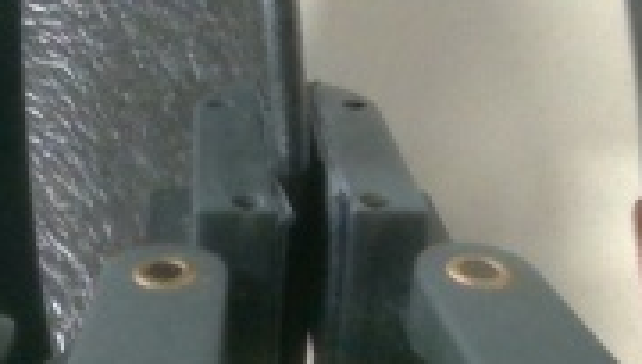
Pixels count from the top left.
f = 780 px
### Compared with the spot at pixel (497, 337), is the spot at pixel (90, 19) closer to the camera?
No

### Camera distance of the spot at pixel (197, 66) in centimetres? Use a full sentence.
The spot at pixel (197, 66) is at a depth of 15.8 cm.

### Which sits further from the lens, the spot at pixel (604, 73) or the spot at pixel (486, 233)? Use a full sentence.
Comparing the spot at pixel (604, 73) and the spot at pixel (486, 233), the more distant object is the spot at pixel (486, 233).

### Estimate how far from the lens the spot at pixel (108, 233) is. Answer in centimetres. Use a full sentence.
In camera coordinates, the spot at pixel (108, 233) has a depth of 19.8 cm.

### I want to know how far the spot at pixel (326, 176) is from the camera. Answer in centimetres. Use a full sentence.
From where the picture was taken, the spot at pixel (326, 176) is about 8.7 cm away.

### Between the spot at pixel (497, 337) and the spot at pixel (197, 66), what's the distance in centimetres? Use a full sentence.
The spot at pixel (497, 337) and the spot at pixel (197, 66) sit about 10.6 cm from each other.

